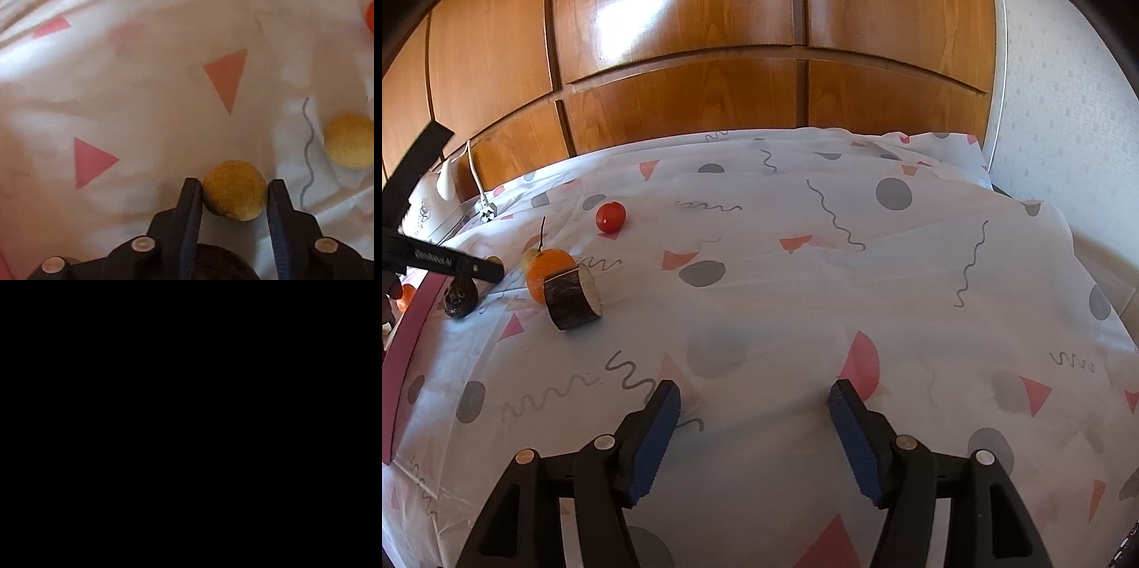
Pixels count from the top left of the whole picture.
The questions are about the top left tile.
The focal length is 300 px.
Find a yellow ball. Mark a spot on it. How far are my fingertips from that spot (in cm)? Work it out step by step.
Where the fingertips would meet: at (231, 186), depth ≈ 13.1 cm
Yellow ball: at (235, 191), depth ≈ 11.3 cm
Forward = object depth - fingertip depth = 11.3 - 13.1 = -1.8 cm
Right of the fingertips ≈ 0.1 cm
Down from the fingertips ≈ -0.3 cm
Straight-line distance = √(forward² + right² + down²) = √((-1.8)² + 0.1² + (-0.3)²) = 1.8 cm
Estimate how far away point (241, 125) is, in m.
0.14
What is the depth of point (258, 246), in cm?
11.9
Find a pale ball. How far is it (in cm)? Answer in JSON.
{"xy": [355, 140], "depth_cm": 12.1}
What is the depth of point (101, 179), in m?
0.13
